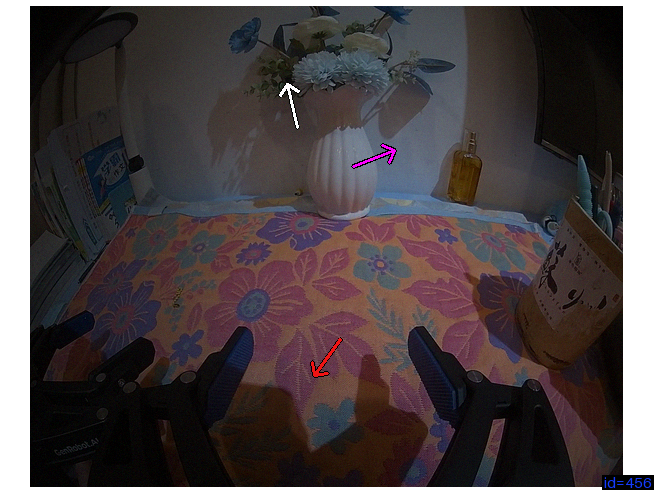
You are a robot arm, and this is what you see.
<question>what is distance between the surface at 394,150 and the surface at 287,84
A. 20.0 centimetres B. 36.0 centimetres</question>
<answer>A</answer>
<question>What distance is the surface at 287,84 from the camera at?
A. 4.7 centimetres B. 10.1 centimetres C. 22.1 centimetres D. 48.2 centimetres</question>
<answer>C</answer>
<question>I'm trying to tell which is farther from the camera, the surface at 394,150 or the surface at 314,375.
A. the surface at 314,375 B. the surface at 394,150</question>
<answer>B</answer>
